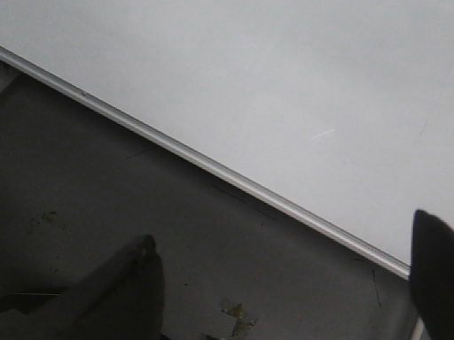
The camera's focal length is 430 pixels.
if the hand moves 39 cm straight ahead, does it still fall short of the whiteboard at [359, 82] No
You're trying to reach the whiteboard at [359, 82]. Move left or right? right
